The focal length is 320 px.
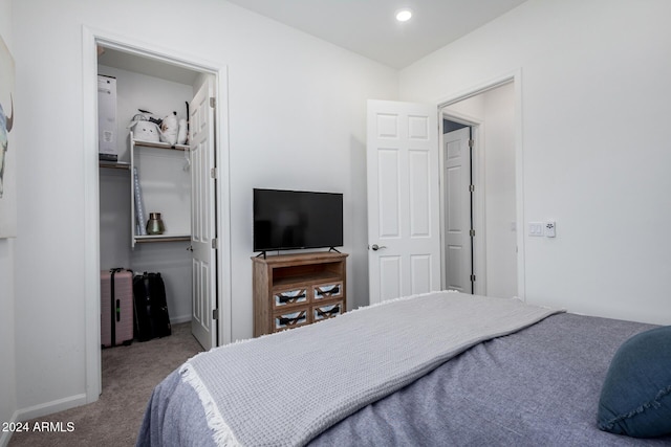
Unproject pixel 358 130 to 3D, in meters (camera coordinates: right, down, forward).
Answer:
(0.24, -0.98, 3.34)

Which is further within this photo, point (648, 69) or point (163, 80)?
point (163, 80)

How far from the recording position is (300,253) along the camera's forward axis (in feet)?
9.53

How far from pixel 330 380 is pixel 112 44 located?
253 centimetres

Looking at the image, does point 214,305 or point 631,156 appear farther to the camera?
point 214,305

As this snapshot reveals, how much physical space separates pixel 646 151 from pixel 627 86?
442 mm

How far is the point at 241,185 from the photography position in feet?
8.66

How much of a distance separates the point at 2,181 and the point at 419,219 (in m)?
2.93

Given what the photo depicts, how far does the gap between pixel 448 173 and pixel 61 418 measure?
4.43 metres

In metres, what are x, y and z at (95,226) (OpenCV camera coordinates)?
(-1.54, 0.02, 2.04)

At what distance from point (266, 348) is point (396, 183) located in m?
2.33

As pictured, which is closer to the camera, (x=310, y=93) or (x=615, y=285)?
(x=615, y=285)

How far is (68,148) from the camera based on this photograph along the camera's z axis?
6.40 feet

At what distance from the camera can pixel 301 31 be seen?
116 inches

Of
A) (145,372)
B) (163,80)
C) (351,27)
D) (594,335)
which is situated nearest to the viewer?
(594,335)

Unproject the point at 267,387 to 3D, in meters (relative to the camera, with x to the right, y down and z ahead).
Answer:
(-0.17, 0.42, 0.81)

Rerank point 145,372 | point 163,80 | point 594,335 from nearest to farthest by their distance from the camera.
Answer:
point 594,335
point 145,372
point 163,80

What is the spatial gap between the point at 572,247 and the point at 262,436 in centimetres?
248

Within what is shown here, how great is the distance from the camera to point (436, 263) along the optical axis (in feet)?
10.4

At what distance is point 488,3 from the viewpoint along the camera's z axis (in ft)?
8.40

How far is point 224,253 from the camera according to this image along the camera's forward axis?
2559mm

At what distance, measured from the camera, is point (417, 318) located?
1.39 m

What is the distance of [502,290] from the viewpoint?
383 cm
